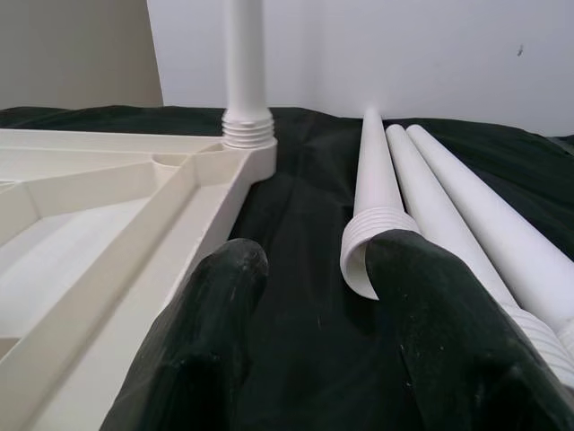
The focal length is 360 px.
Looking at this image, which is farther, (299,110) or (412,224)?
(299,110)

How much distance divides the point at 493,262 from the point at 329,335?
110 millimetres

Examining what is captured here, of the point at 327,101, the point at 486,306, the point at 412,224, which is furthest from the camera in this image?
the point at 327,101

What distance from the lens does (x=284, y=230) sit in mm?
259

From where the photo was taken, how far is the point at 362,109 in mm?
533

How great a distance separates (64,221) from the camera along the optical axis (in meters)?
0.267

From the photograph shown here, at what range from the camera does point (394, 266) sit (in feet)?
0.268

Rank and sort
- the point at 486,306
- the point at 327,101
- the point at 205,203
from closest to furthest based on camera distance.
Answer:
the point at 486,306 → the point at 205,203 → the point at 327,101

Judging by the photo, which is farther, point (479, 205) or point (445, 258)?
point (479, 205)

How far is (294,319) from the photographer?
0.173 m

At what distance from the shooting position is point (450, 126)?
50.8 cm

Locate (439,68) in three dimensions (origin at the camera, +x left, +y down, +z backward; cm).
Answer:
(-21.0, -19.3, -48.6)

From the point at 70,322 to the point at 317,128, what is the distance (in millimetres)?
398

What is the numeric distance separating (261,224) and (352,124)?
30.9 centimetres

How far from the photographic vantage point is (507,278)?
179mm

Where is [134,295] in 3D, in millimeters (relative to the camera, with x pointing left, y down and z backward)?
(81, 45, -192)

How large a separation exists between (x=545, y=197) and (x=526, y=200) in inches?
0.93

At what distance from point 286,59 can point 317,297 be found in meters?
0.438

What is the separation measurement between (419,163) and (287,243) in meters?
0.151

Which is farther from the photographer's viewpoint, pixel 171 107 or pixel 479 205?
pixel 171 107

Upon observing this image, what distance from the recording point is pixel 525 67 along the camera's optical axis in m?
0.459

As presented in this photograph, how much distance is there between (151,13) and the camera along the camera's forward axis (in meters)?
0.561

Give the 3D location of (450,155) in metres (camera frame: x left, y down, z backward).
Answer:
(-0.149, -0.050, -0.324)
